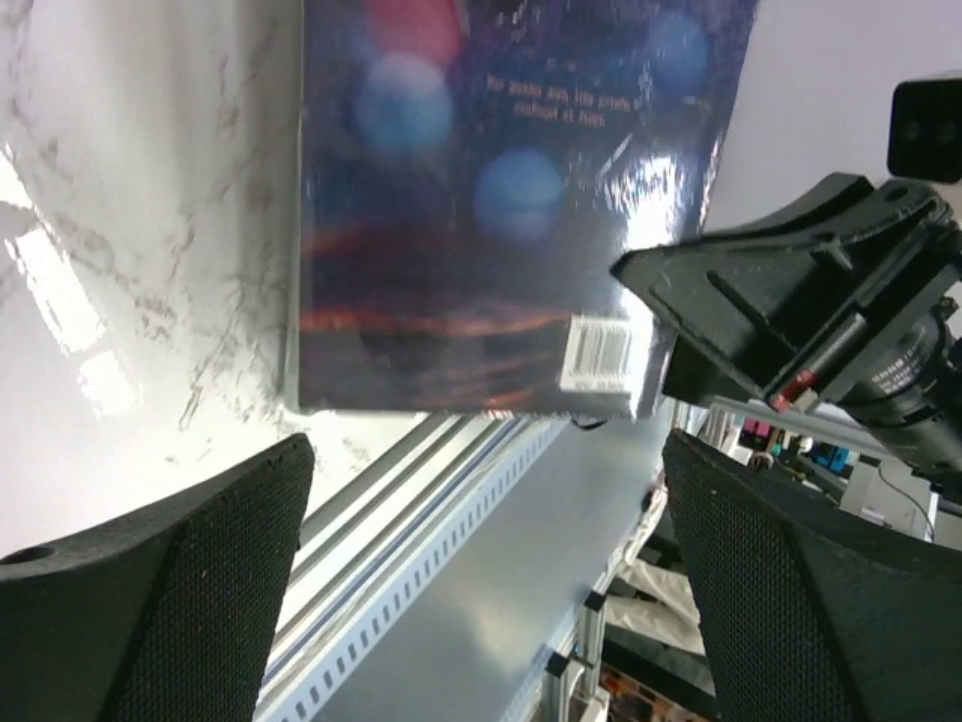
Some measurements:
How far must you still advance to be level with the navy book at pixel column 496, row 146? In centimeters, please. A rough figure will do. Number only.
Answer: 12
